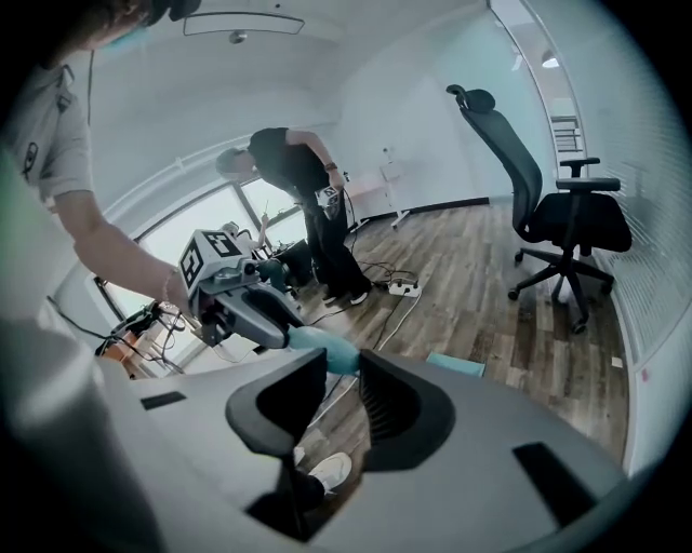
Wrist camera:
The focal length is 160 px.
distance from camera to the power strip at (406, 288) in feet? Reply in plain English. Answer: In this image, the depth of the power strip at (406, 288) is roughly 3.7 feet.
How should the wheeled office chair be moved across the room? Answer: Hold it firmly by the backrest and roll it slowly, keeping its casters clear of the cables.
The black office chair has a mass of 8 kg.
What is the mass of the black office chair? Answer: The black office chair has a mass of 8 kg.
Compute the depth of the point at (340, 124) in camera coordinates. In feet, please. Reply in plain English. Answer: The point at (340, 124) is at a depth of 7.7 feet.
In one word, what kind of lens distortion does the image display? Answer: Fisheye
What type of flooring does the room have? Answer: Wood-look plank flooring
